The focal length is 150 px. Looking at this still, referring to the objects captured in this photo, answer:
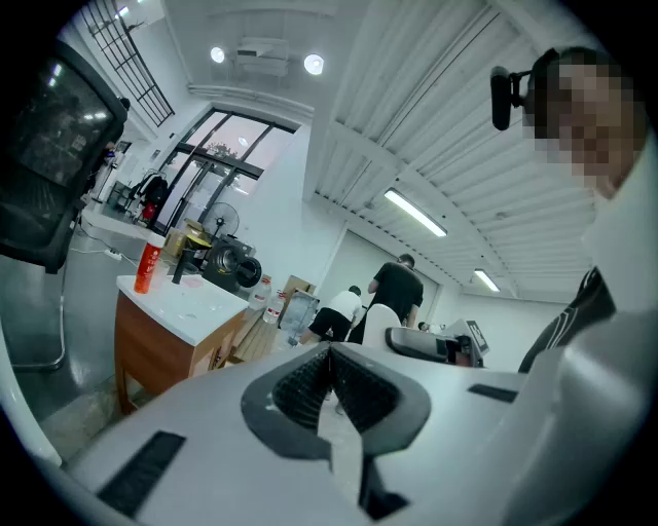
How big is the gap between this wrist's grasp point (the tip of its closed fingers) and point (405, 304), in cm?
152.4

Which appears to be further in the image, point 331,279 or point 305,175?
point 331,279

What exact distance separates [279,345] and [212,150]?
5.097m

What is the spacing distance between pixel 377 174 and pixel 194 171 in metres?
4.576

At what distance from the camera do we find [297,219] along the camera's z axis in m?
3.337

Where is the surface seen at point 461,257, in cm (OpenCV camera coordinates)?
(309.9, -14.1, 292.9)

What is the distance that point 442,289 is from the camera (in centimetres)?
414.0

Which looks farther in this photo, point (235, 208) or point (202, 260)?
point (235, 208)

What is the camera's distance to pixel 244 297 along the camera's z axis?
2545 mm

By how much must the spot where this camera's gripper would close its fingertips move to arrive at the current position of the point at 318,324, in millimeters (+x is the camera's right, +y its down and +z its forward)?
(-122, 724, 1787)

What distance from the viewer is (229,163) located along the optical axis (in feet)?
10.592

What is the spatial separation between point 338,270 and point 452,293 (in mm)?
4014

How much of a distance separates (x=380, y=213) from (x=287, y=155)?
262.0cm

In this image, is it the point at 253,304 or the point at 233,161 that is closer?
the point at 253,304

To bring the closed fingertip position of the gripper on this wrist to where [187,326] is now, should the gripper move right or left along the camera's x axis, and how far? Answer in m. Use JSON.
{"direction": "left", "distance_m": 0.496}

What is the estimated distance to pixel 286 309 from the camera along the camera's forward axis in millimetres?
2776

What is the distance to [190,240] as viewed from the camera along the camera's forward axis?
217.8 cm

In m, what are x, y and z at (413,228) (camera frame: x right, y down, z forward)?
(1.801, -0.727, 2.936)

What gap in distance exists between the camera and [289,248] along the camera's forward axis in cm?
330.4

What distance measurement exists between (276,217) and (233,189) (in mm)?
1481

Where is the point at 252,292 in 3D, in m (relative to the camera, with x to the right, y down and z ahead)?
(-1.325, 0.513, 2.568)

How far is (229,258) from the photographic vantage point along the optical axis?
256.0cm

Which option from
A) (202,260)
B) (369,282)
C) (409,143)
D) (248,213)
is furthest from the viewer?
(369,282)

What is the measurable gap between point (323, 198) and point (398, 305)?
289.6 centimetres

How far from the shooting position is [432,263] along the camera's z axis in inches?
159.25

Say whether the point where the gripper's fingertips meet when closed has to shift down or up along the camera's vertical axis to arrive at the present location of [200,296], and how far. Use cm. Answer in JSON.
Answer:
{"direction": "down", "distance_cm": 11.9}

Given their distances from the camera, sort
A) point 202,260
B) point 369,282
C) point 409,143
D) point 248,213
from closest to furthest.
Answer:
point 409,143 < point 202,260 < point 248,213 < point 369,282
